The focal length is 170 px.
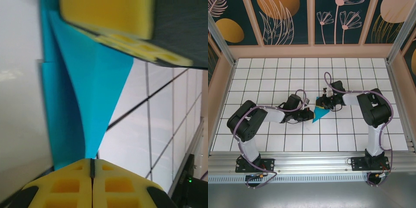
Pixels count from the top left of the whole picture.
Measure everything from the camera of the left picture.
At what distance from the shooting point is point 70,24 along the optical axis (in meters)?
0.084

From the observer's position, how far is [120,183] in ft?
0.238

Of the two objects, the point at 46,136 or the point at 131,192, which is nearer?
the point at 131,192

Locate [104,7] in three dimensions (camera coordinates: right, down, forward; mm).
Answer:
(0, -35, 62)

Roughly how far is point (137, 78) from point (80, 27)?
105 mm

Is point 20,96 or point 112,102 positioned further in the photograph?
point 112,102

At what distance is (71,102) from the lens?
10.3 centimetres

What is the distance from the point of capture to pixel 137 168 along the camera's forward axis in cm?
19.5

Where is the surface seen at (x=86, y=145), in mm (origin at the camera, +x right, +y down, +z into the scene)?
(-12, 28, 117)

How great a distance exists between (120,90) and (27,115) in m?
0.084

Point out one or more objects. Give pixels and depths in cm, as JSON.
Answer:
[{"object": "paper", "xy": [91, 99], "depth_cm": 11.6}]

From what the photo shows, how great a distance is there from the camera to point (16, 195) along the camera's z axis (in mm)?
80

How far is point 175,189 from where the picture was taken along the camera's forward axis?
0.347 metres

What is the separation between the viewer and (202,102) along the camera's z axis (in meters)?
0.590

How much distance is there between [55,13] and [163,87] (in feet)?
0.635

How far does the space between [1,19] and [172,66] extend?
101 mm

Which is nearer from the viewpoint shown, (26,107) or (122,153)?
(26,107)

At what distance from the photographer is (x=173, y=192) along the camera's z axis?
0.341 metres
